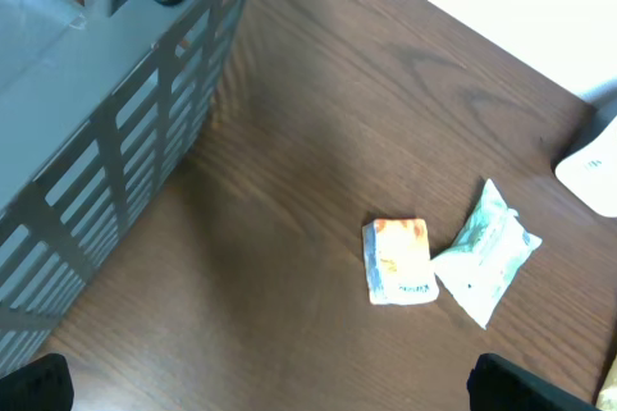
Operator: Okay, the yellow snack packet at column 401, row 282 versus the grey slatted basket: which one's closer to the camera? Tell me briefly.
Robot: That's the grey slatted basket.
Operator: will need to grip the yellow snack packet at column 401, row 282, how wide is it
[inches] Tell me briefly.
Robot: Something like 2.2in.
